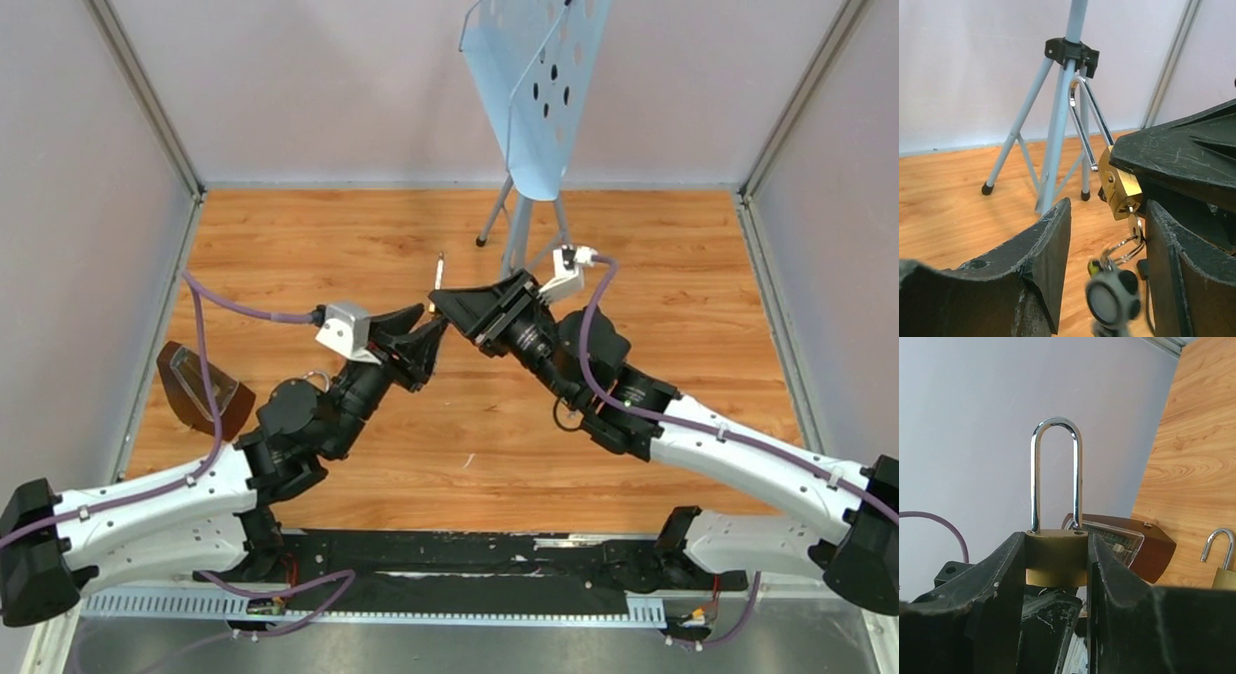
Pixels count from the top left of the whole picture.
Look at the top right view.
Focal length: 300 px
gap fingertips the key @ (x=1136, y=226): 2.1 centimetres
